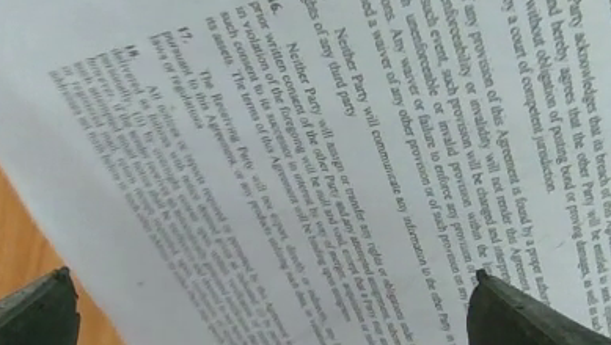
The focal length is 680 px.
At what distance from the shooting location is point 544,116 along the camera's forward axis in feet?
0.596

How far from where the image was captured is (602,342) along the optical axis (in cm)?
10.5

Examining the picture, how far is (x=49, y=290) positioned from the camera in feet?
0.414

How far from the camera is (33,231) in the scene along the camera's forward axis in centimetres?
47.8

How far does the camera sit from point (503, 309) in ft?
0.414
